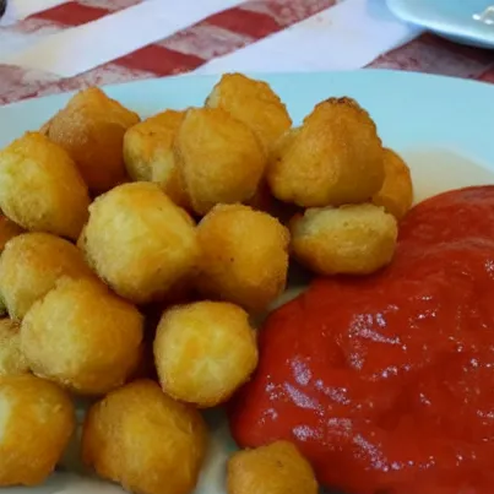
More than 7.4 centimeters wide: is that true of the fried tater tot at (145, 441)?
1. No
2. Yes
1
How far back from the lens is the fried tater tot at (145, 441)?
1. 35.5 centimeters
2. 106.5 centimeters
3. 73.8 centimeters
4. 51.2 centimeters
1
